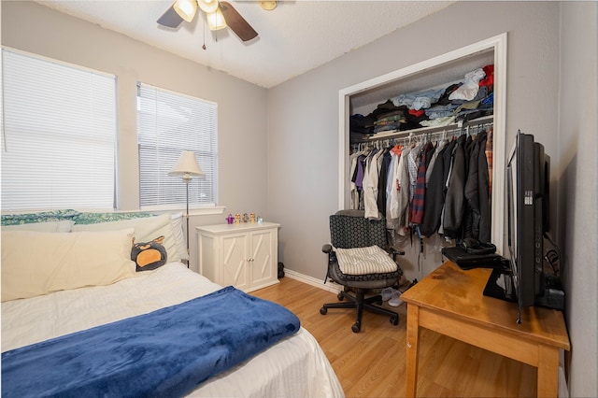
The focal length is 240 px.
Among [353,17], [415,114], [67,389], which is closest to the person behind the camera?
[67,389]

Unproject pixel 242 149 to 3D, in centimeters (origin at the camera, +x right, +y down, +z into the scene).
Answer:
(-76, -66, 325)

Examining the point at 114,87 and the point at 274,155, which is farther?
the point at 274,155

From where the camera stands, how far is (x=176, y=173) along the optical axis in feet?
7.88

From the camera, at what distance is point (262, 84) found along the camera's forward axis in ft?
11.1

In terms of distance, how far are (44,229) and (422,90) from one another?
12.2ft

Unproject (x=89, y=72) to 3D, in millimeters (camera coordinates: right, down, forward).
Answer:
(-1889, -1140, 2180)

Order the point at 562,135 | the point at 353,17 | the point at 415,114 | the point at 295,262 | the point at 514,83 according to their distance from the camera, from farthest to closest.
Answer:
the point at 295,262
the point at 415,114
the point at 353,17
the point at 514,83
the point at 562,135

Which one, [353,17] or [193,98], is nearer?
[353,17]

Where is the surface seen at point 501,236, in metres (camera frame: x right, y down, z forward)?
(1.43, 0.27, 1.71)

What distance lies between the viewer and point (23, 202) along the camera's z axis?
1.91 metres

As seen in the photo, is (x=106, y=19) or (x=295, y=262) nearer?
(x=106, y=19)

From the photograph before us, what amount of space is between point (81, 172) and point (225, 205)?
1413 mm

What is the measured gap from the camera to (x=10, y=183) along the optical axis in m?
1.86

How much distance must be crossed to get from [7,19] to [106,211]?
62.2 inches

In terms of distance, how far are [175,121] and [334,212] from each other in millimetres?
2077

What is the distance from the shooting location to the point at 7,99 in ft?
6.03

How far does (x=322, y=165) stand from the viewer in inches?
113

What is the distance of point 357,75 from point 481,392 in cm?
271

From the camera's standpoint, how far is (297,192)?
125 inches

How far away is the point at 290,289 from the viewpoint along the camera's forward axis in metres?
2.89

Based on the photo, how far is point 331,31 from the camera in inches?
88.9

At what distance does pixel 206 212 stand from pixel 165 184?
54 cm
